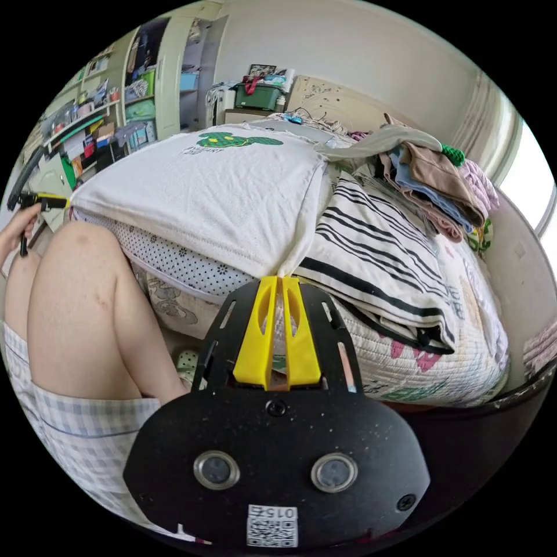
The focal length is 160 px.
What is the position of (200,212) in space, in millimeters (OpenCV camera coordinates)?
(-107, -98, 203)

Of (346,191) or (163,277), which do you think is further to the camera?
(346,191)

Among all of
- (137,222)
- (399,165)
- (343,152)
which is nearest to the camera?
(137,222)

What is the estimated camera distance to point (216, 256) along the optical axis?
0.611 ft

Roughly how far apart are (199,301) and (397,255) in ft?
1.15

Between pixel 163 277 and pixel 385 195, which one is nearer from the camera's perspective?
pixel 163 277

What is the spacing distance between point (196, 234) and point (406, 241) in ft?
1.37

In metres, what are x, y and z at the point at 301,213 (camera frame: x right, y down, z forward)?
(0.041, -0.110, 0.245)

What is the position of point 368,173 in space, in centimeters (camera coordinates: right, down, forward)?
(30.2, -35.4, 41.2)

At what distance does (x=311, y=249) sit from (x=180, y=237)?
6.98 inches

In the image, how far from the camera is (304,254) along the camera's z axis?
0.683ft

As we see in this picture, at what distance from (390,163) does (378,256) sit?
1.283ft

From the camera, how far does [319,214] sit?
0.29 metres

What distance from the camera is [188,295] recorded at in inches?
8.45

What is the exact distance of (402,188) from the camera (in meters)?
0.34

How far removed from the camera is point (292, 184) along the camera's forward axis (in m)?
0.30

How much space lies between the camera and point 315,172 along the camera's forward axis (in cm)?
36.7

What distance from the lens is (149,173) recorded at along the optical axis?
24.7cm

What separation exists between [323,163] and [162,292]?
566 mm

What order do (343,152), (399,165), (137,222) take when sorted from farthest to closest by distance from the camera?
(343,152) → (399,165) → (137,222)

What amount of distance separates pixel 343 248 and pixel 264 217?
0.429ft

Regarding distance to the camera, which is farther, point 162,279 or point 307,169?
point 307,169

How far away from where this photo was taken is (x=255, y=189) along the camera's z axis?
258mm
